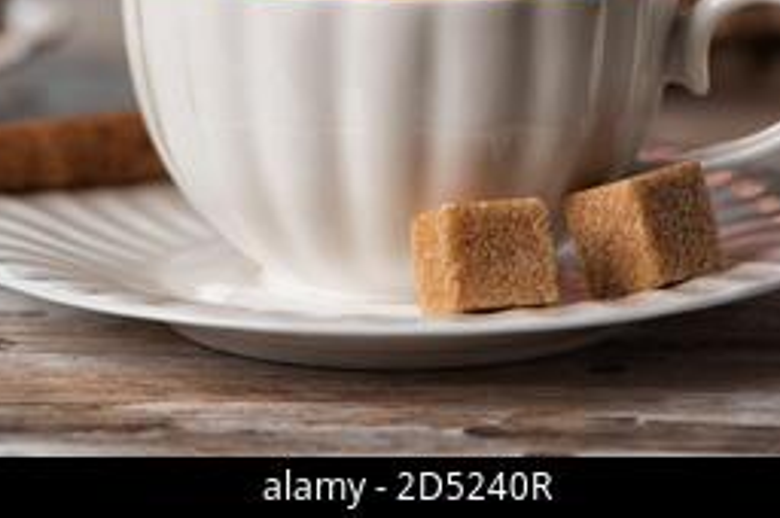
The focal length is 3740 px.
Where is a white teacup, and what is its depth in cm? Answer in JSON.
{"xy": [421, 89], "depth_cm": 63.2}
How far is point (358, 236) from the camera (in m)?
0.641
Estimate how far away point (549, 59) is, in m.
0.635
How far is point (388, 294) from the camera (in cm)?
64.9
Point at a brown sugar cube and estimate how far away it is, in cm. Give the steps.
Location: (644, 230)
Endpoints: (577, 248), (711, 211)
Span in pixels = √((711 - 577)² + (248 - 211)²) = 139 px
Real span ≈ 2.4 cm
Distance = focal length · real span / span in pixels = 3740 · 2.4 / 139 = 64.6 cm
